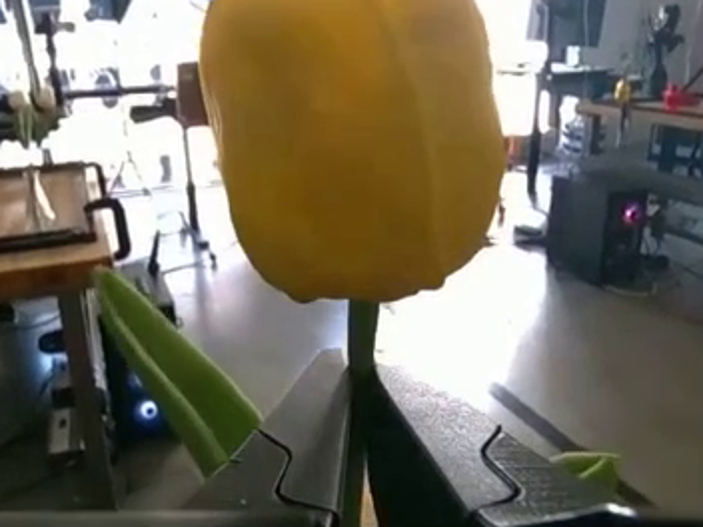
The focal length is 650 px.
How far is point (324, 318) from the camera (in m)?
2.93
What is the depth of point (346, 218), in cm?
8.1
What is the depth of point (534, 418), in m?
2.18
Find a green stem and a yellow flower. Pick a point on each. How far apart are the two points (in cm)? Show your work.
Green stem: pixel (364, 310), depth ≈ 9.2 cm
Yellow flower: pixel (342, 64), depth ≈ 7.7 cm
Offset in the image plane ≈ 3.0 cm
Depth offset = 9.2 - 7.7 = 1.5 cm
Distance = √(offset in the image plane² + depth offset²) = √(3.0² + 1.5²) = 3.4 cm
